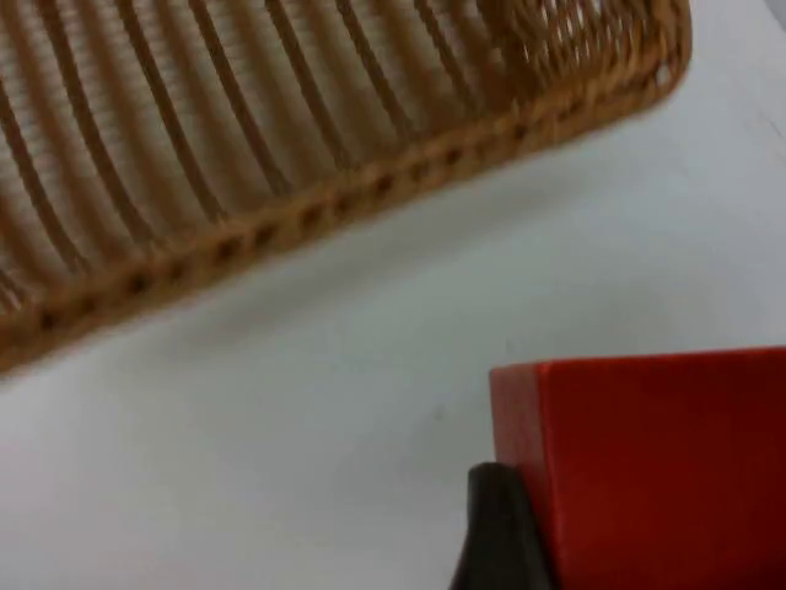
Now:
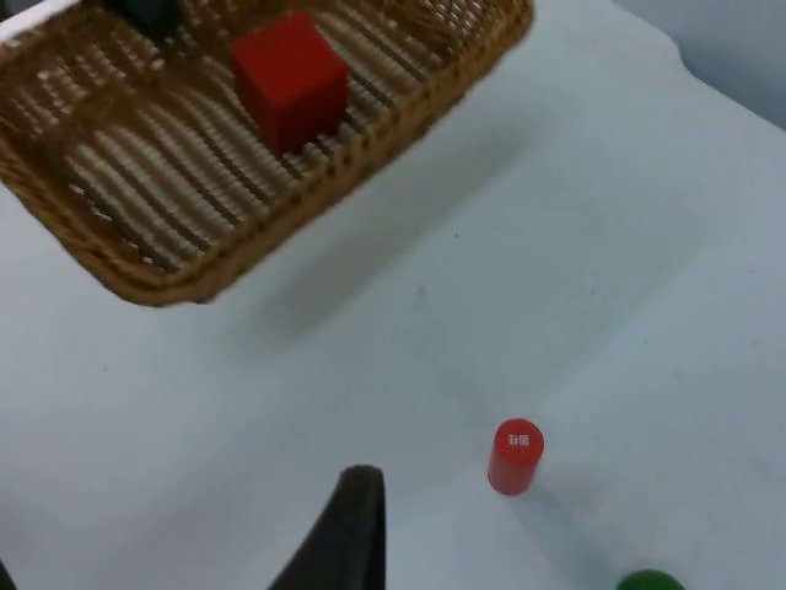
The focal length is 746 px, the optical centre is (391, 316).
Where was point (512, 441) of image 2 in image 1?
out of view
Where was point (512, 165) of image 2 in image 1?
[611, 257]
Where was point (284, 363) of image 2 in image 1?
[220, 434]
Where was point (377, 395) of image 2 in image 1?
[324, 528]
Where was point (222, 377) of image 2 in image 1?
[132, 426]
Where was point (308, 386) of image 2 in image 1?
[240, 481]
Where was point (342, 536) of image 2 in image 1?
on the gripper
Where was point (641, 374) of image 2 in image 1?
out of view
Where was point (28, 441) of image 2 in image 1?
out of view
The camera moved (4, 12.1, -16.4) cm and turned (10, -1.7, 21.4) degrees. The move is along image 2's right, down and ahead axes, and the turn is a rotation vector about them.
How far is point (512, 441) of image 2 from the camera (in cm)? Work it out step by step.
In image 1: out of view, so can't triangulate
Estimated depth ≈ 43.9 cm
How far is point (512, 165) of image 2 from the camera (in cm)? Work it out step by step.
In image 1: (611, 257)
Lens distortion: small
Corrected for the turn = (611, 257) rotated by (-10, 1.7, -21.4) degrees = (620, 304)
Shift in y = 304 - 165 = 139 px
Pixels from centre = 304 - 316 = -12 px
Depth = (focal length × move down - pixels from centre × move ahead) / shift = (746 × 12.1 - (-12) × (-16.4)) / 139 = (9026.6 - 196.8) / 139 = 8829.8 / 139 = 63.5 cm
